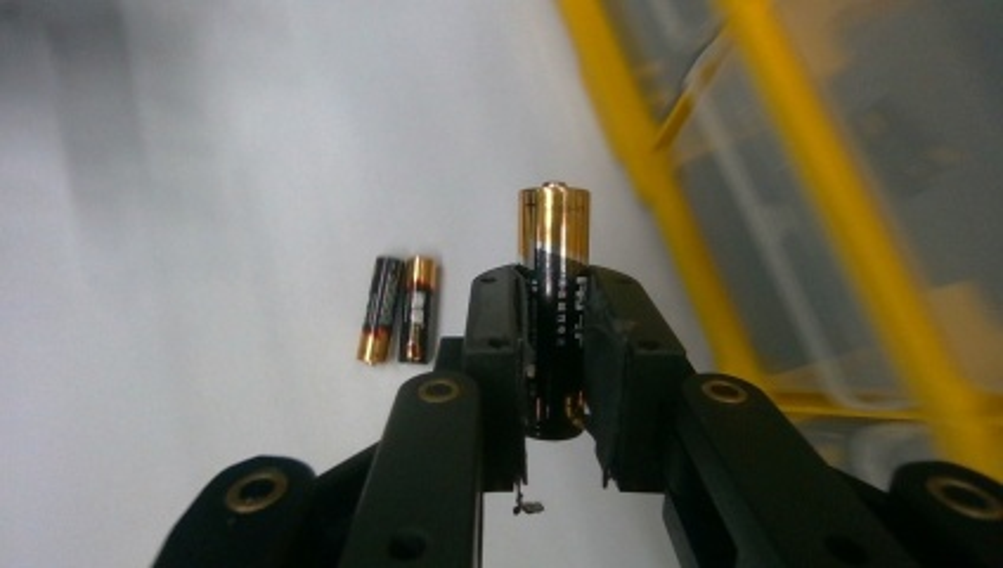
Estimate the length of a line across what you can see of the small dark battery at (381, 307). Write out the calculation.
Physical span ≈ 4.9 cm
Edge pixels: (371, 363), (391, 259)
Span in pixels = √((391 - 371)² + (363 - 259)²) = 106 px
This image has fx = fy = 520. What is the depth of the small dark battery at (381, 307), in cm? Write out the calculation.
Distance from the camera = focal length × physical span / span in pixels = 520 × 4.9 / 106 = 24.0 cm
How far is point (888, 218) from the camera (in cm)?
12.5
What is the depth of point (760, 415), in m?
0.067
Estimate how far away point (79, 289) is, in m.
0.250
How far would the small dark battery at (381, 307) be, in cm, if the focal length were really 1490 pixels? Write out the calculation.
Distance from the camera = focal length × physical span / span in pixels = 1490 × 4.9 / 106 = 68.9 cm
